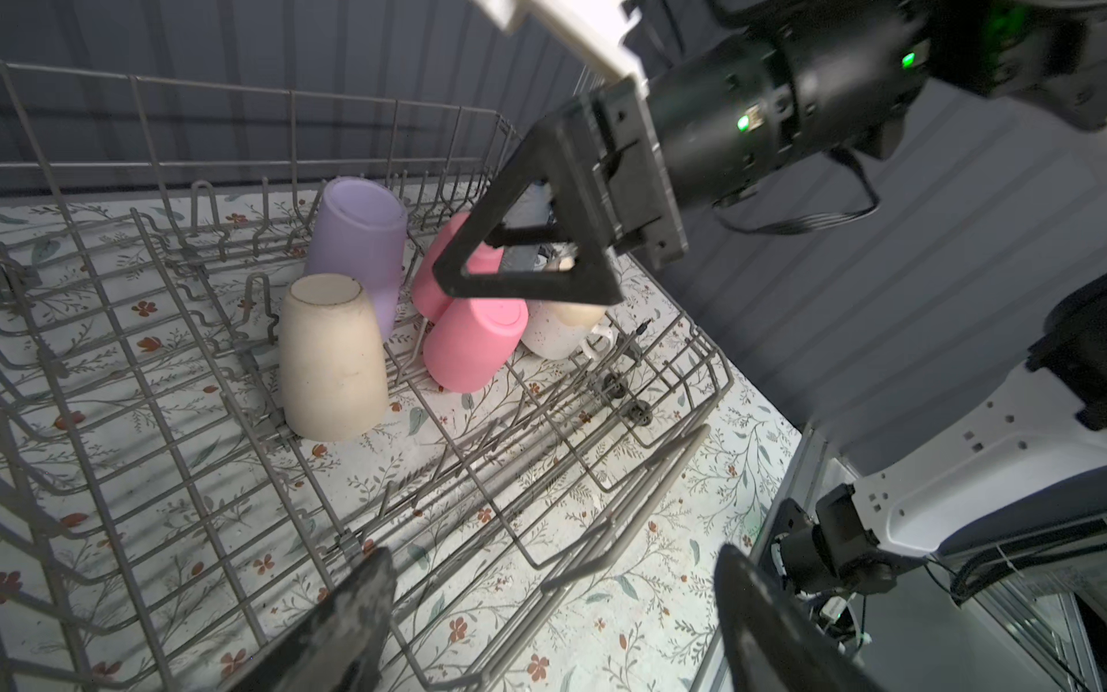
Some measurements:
Which vertical edge of the picture, left or right, is furthest from the beige cup at 332,352?
Answer: right
If this image were displayed normally, would the lilac cup at 359,236 show up on the left or right half?
Answer: left
